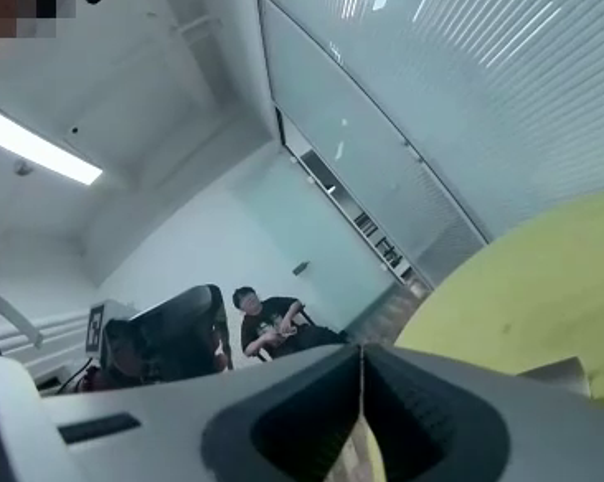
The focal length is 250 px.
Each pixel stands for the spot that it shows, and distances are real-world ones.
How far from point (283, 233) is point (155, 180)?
67.51 inches

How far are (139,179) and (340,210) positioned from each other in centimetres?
252.3

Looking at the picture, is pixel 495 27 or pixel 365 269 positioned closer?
pixel 495 27

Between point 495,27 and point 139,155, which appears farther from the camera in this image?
point 139,155

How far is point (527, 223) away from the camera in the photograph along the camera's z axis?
530mm

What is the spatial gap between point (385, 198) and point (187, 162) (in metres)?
2.482

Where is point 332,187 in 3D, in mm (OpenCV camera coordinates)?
(346, -626, 2846)

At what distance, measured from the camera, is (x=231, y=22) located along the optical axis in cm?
146.7

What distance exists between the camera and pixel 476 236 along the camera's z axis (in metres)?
0.924

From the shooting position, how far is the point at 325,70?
1037 mm

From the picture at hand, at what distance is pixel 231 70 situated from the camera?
2.281 m

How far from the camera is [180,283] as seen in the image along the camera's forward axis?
9.203 ft

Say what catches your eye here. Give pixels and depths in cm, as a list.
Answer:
- case (556, 373): 18.5 cm

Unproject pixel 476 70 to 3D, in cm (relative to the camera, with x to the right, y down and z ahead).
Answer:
(42.6, -43.8, 44.8)

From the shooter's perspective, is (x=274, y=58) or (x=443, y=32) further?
(x=274, y=58)

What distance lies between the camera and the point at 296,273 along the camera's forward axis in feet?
9.009

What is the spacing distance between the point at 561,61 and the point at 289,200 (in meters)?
2.649

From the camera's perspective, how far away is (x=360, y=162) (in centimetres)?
142.8
